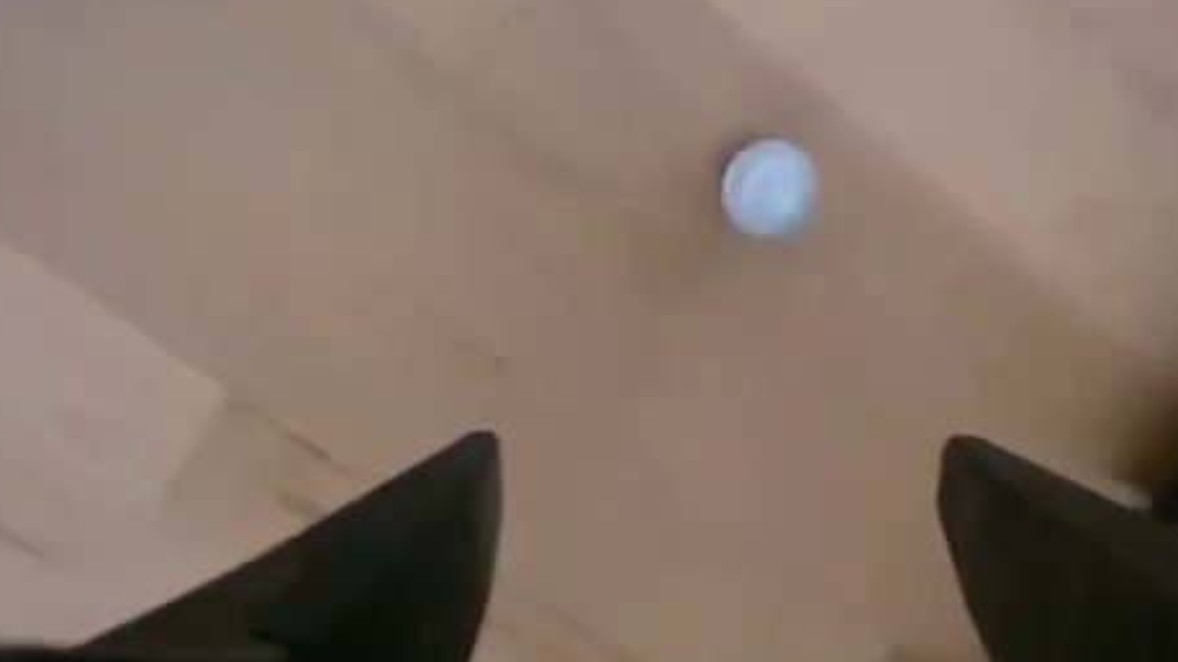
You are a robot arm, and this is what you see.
From this photo, how wide is the small white cap? I need it in cm. Roughly is fine.
2 cm, roughly.
Could you estimate how far the small white cap is from the camera? I need it in cm. Roughly is fine.
16 cm.
